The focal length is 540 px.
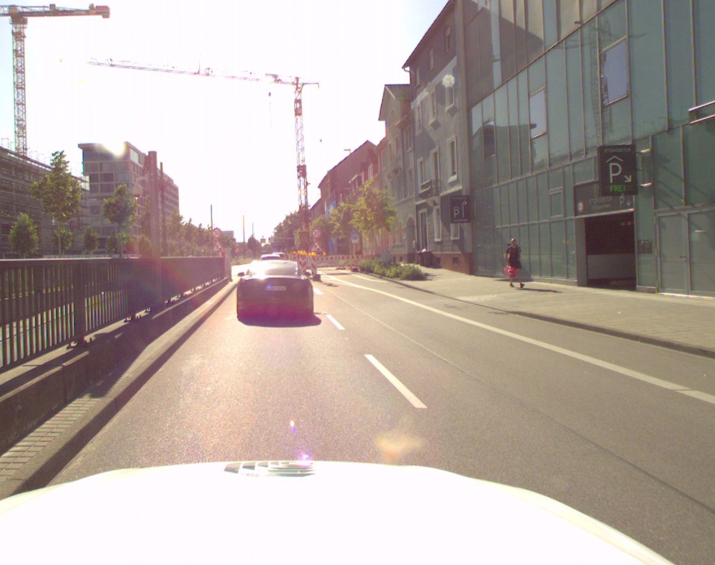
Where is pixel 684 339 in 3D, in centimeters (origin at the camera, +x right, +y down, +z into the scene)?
(524, 89, 1015)

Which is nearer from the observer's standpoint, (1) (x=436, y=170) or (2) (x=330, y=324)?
(2) (x=330, y=324)

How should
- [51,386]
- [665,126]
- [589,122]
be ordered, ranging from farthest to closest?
[589,122]
[665,126]
[51,386]

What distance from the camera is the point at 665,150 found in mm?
17098

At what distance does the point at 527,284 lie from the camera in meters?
23.5

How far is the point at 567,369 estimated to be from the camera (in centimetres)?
799

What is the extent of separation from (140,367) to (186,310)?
5874mm

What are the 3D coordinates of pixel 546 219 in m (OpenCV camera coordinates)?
(7.42, -2.60, 23.86)

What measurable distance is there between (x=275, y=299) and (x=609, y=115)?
13338 mm

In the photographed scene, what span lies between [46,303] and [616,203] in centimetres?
1854

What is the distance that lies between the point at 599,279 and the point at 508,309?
25.2 feet

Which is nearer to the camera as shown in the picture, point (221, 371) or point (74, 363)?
point (74, 363)

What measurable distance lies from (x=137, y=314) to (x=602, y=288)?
1677 cm

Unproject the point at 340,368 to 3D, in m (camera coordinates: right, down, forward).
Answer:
(-0.29, 1.17, 7.64)

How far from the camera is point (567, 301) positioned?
17.1m

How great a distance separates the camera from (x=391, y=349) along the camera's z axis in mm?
9252

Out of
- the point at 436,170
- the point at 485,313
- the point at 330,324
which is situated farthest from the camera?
the point at 436,170

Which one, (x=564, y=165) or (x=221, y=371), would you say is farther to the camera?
(x=564, y=165)

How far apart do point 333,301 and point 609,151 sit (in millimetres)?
9485

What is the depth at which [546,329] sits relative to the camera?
1206cm

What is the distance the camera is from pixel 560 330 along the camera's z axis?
39.6 feet

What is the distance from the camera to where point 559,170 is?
2261 cm

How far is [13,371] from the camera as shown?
433cm
